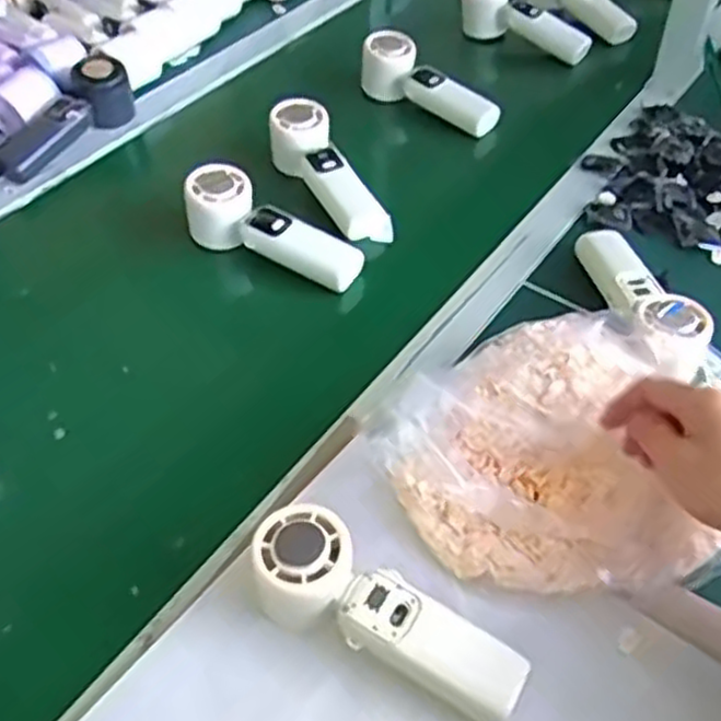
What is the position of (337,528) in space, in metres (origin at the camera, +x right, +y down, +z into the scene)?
(-0.013, 0.096, 0.459)

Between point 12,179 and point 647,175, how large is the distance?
2.002 feet

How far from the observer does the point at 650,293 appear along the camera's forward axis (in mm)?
618

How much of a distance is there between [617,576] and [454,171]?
54.1 centimetres

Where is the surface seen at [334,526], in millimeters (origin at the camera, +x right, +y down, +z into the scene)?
(-15, 95, 460)

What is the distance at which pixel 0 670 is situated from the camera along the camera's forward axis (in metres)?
0.483

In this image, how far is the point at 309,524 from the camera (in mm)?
460

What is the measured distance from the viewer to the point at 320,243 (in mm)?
676

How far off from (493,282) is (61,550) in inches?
15.47

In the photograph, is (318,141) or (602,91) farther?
(602,91)

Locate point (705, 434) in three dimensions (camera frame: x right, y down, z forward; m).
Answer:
(0.192, 0.042, 0.438)

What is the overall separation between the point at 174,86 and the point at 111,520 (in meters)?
0.525

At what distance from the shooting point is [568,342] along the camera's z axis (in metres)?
0.581

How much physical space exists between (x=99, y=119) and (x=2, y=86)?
0.094 meters

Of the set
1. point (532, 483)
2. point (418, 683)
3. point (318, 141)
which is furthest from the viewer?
point (318, 141)

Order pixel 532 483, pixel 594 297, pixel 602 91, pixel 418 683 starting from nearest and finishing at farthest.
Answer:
pixel 418 683 → pixel 532 483 → pixel 594 297 → pixel 602 91

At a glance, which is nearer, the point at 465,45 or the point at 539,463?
the point at 539,463

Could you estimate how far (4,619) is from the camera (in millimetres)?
504

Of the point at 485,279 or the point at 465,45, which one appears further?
the point at 465,45

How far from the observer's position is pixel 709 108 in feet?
2.769

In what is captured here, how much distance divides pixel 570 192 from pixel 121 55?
50.1 cm

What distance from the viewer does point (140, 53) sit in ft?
2.905

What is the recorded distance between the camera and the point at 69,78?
0.818 meters
